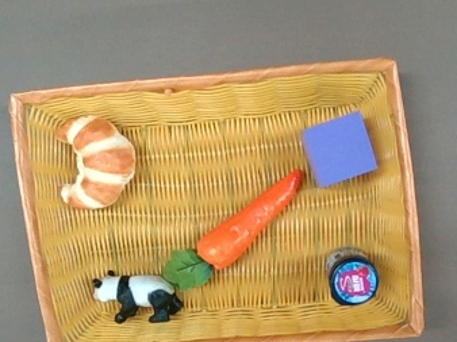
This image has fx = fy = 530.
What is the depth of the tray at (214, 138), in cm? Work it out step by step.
Physical size ≈ 40.0 cm
Edge pixels: (27, 231), (414, 194)
Size in pixels = √((414 - 27)² + (231 - 194)²) = 389 px
Depth = focal length × physical size / size in pixels = 530 × 40.0 / 389 = 54.5 cm
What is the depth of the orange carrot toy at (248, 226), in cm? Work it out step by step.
Physical size ≈ 16.0 cm
Edge pixels: (170, 280), (294, 196)
Size in pixels = √((294 - 170)² + (280 - 196)²) = 150 px
Depth = focal length × physical size / size in pixels = 530 × 16.0 / 150 = 56.5 cm
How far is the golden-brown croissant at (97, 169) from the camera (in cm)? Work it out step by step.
Physical size ≈ 9.5 cm
Edge pixels: (94, 116), (100, 206)
Size in pixels = √((100 - 94)² + (206 - 116)²) = 90 px
Depth = focal length × physical size / size in pixels = 530 × 9.5 / 90 = 55.9 cm
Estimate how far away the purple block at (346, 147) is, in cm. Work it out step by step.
Physical size ≈ 6.4 cm
Edge pixels: (308, 160), (370, 139)
Size in pixels = √((370 - 308)² + (160 - 139)²) = 65 px
Depth = focal length × physical size / size in pixels = 530 × 6.4 / 65 = 52.2 cm
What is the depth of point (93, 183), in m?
0.55
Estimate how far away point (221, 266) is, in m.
0.56
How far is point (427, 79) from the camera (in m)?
0.58
